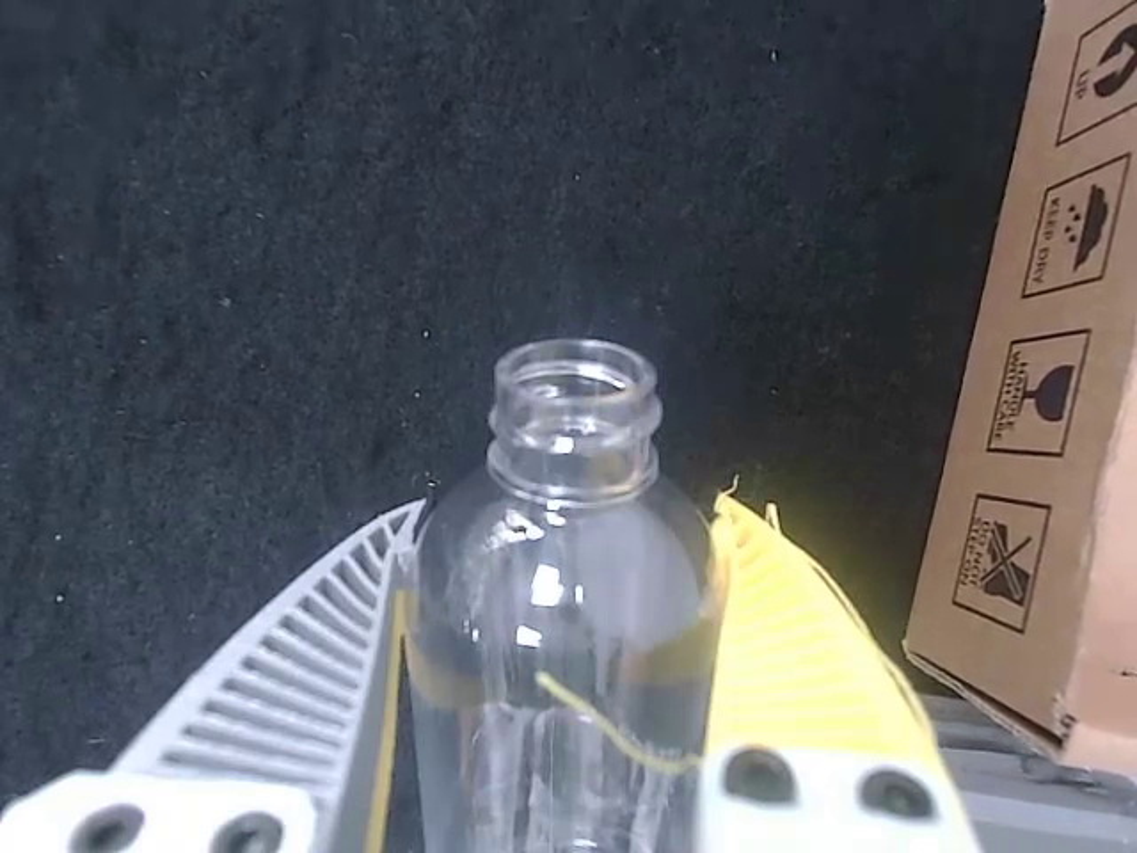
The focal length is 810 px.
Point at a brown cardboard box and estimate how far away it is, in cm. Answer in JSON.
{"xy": [1024, 612], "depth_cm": 13.0}
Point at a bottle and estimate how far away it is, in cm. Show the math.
Pixel: (565, 613)
Endpoints: (411, 596), (723, 596)
Span in the image = 723 − 411 = 312 px
Physical span ≈ 4.2 cm
Distance from the camera = focal length × physical span ÷ span in the image = 810 × 4.2 ÷ 312 = 10.9 cm
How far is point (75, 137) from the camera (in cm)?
17.3
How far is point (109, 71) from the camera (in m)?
0.173
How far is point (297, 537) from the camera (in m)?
0.173
